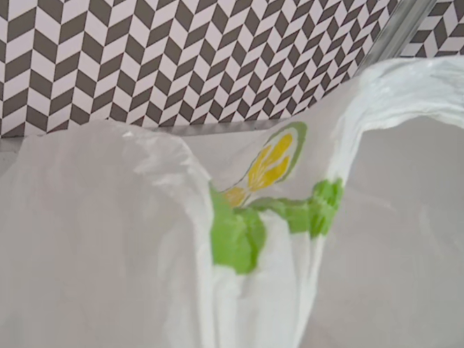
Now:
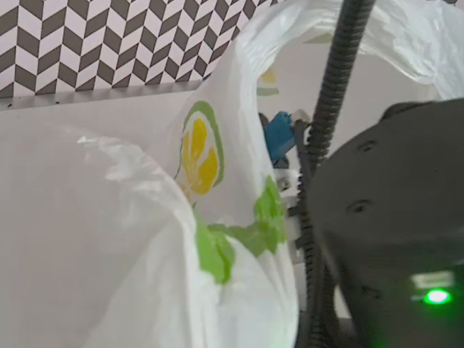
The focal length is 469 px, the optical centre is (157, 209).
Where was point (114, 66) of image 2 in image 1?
[162, 106]
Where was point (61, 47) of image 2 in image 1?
[115, 88]
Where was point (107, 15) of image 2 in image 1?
[160, 60]
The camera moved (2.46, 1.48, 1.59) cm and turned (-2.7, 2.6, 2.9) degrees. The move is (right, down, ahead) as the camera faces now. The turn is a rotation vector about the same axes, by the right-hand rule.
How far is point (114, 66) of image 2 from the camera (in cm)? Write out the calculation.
In image 1: (162, 106)
Lens distortion: small, but non-square pixels can throw off triangulation
Depth ≈ 56.3 cm
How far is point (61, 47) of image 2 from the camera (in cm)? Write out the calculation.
In image 1: (115, 88)
Lens distortion: small, but non-square pixels can throw off triangulation
Depth ≈ 50.3 cm
